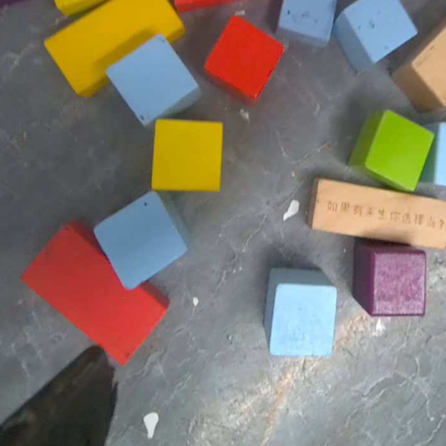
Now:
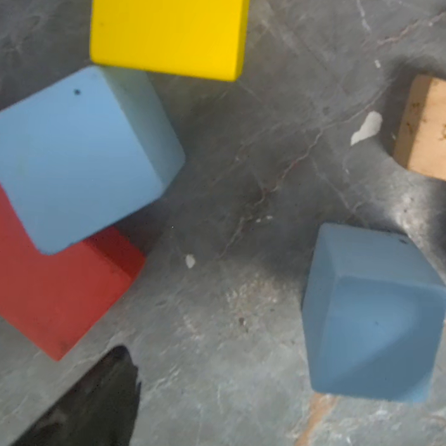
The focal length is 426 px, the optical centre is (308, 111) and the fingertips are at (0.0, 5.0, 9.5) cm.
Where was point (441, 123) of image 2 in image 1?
[326, 202]
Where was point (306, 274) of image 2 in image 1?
[264, 301]
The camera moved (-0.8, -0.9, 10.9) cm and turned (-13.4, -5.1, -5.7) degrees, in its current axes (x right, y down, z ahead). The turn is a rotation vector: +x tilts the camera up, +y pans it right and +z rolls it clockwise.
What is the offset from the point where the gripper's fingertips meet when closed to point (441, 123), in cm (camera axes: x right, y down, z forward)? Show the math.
Match in image 1: (326, 202)
Lens distortion: small
With the camera's turn undone = (326, 202) rotated by (13.4, 5.1, 5.7) degrees = (359, 105)
Shift in x = 359 - 441 = -82 px
Pixels from centre = 359 - 308 = 51 px
Depth = (focal length * move right - pixels from centre * move ahead) / shift = (426 * (-0.8) - 51 * 10.9) / (-82) = (-340.8 - 555.9) / (-82) = -896.7 / (-82) = 10.9 cm
Right of the camera = (x - centre x) * depth / focal length = (441 - 308) * 10.9 / 426 = 3.4 cm
Down from the camera = (y - centre y) * depth / focal length = (123 - 111) * 10.9 / 426 = 0.3 cm
From the fingertips = (right, down, depth) - fingertips = (3.4, 0.3, 10.9) - (0.0, 5.0, 9.5) = (3.4, -4.7, 1.4) cm
Between the fingers? no
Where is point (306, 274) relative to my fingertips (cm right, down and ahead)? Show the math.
Match in image 1: (264, 301)
Lens distortion: small, but non-square pixels can throw off triangulation
Depth by eye ~ 13.1 cm
Right of the camera ~ -0.1 cm
Down from the camera ~ 4.7 cm
From the fingertips = (right, down, depth) - fingertips = (-0.1, 4.7, 13.1) - (0.0, 5.0, 9.5) = (-0.1, -0.3, 3.6) cm
Between the fingers? no
